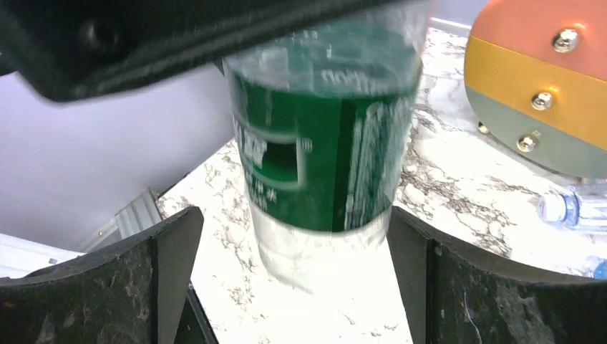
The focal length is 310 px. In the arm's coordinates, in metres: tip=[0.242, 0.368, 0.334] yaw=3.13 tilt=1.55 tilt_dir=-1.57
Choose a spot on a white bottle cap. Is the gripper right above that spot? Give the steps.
White bottle cap: pixel (550, 206)
Where the gripper would land: (385, 336)
Error right in the image ≈ 0.221 m
Error up in the image ≈ 0.116 m
Image right, in the arm's axes = (cos(yaw), sin(yaw)) = (cos(3.13), sin(3.13)) = (-1.000, 0.012)
Image up, in the arm's axes = (-sin(yaw), cos(yaw)) = (-0.012, -1.000)
Move = error right × image right + error up × image up = 0.221 × (-1.000, 0.012) + 0.116 × (-0.012, -1.000) = (-0.222, -0.113) m
New position = tip + move = (0.242, 0.368) + (-0.222, -0.113) = (0.020, 0.255) m
Length of the move = √((-0.222)² + (-0.113)²) = 0.249 m
Lined up (within 0.02 m)? 0.249 ≥ 0.02, so no
